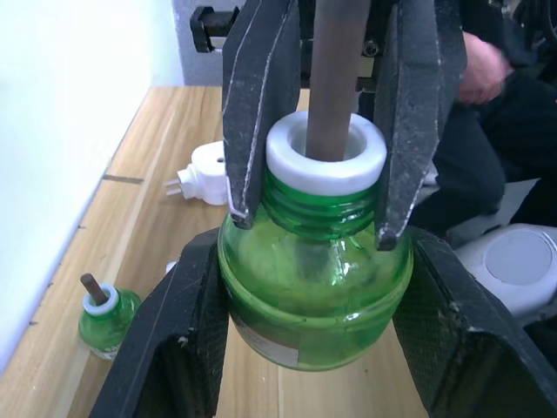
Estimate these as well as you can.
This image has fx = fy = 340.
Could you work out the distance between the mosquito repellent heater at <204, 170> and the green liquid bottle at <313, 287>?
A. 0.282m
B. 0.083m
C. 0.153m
A. 0.282m
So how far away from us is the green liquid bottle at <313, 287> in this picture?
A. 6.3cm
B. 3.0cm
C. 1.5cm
A. 6.3cm
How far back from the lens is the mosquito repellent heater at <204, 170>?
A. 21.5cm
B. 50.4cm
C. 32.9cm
C. 32.9cm
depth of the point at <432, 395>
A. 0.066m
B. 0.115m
A. 0.066m
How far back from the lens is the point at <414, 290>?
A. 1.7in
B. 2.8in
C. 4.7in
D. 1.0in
B. 2.8in
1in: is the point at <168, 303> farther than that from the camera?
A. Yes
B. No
A. Yes
